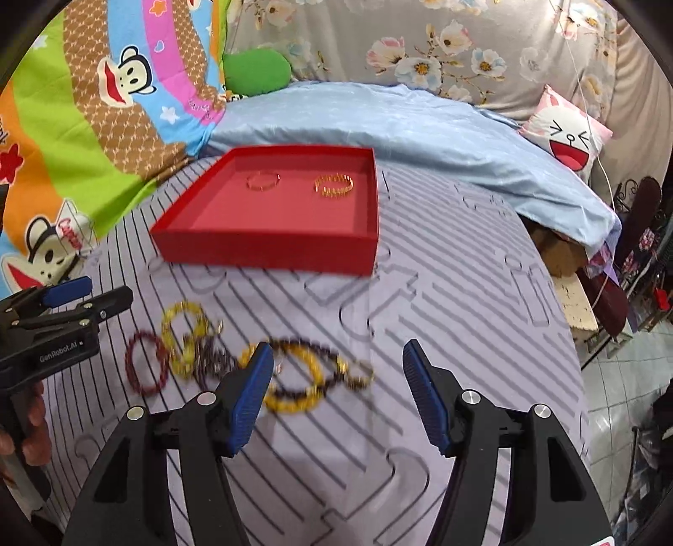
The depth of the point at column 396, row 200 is thirty-five centimetres.
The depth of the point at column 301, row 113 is fifty-nine centimetres.
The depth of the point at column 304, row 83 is ninety-seven centimetres.
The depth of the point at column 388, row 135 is forty-eight centimetres.
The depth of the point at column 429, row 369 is nine centimetres.
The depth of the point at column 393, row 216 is thirty-two centimetres.
